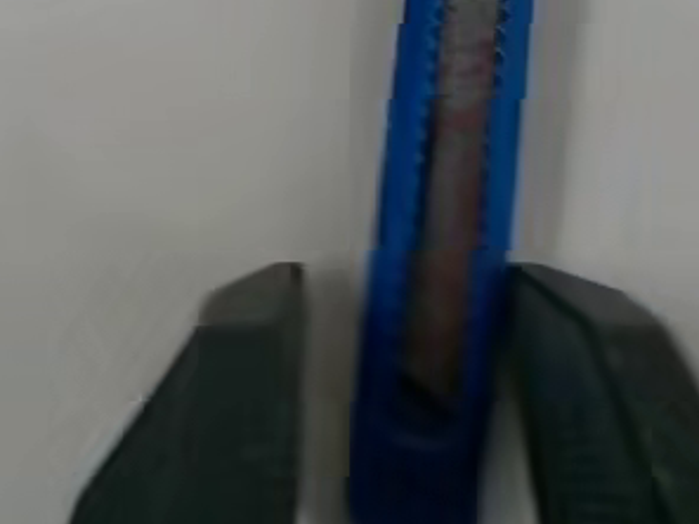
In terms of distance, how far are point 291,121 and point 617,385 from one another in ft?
0.176

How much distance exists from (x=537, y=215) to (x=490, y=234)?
1.5cm

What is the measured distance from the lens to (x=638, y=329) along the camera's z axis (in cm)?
7.5

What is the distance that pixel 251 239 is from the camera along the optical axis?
0.354 ft

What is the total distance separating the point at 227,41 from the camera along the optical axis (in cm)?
11.0

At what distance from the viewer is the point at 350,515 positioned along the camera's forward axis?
0.313ft

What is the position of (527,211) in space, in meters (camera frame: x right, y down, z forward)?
(0.020, -0.006, 0.107)

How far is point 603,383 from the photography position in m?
0.071

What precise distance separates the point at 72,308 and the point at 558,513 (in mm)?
60

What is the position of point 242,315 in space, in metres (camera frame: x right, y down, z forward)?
(-0.009, 0.004, 0.078)

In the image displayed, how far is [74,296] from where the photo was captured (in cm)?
10.8

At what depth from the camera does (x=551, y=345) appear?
0.081 m

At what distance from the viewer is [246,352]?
0.246 ft

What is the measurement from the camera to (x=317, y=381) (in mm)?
104

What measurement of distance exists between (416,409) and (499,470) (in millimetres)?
13

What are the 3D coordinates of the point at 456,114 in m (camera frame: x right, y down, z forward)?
(0.011, -0.015, 0.095)
